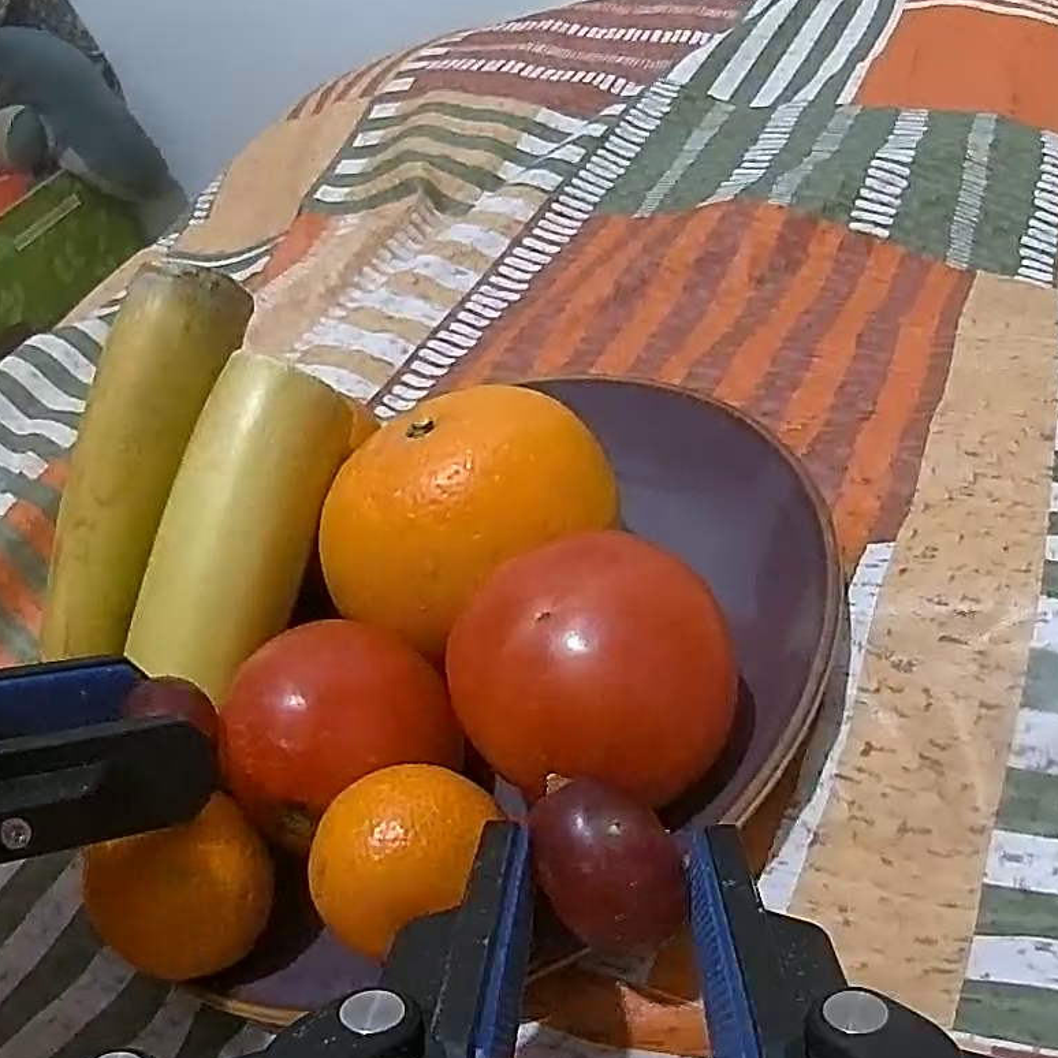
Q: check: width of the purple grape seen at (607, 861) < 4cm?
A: yes
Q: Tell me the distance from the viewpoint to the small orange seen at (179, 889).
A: roughly 12.9cm
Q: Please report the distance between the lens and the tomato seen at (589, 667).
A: roughly 12.5cm
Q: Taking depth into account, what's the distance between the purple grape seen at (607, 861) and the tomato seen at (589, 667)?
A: roughly 2.9cm
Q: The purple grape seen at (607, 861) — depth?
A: roughly 11.2cm
